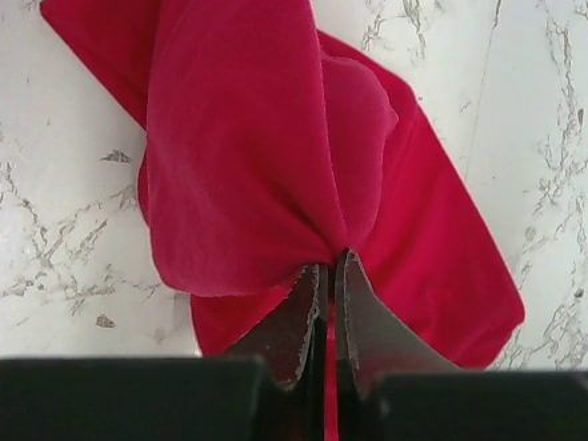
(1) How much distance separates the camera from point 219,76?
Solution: Approx. 193 millimeters.
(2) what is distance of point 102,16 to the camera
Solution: Approx. 259 millimeters.
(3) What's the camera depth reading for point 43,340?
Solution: Approx. 289 millimeters.
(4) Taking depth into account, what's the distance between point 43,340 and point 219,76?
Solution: Approx. 183 millimeters.
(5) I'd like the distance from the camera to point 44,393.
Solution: Approx. 35 millimeters.
